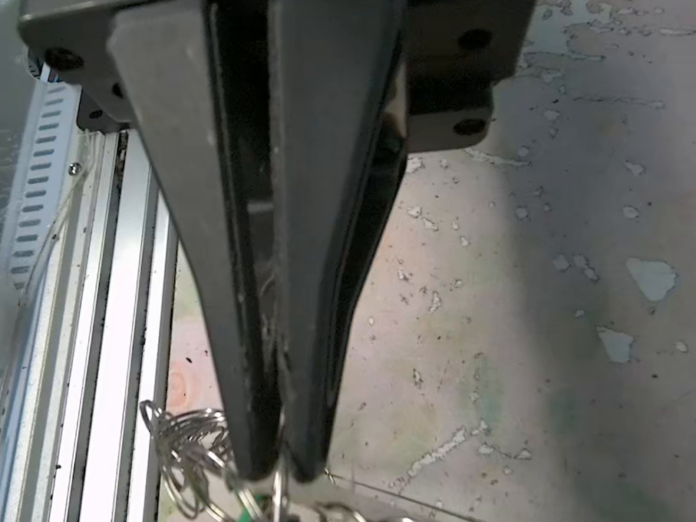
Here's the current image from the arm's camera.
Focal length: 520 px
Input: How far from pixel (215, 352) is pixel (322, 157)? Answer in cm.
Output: 3.3
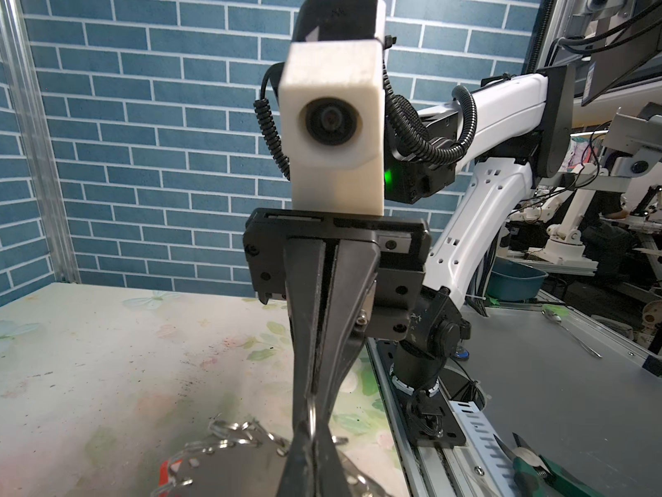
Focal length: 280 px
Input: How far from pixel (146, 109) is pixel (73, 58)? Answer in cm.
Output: 15.4
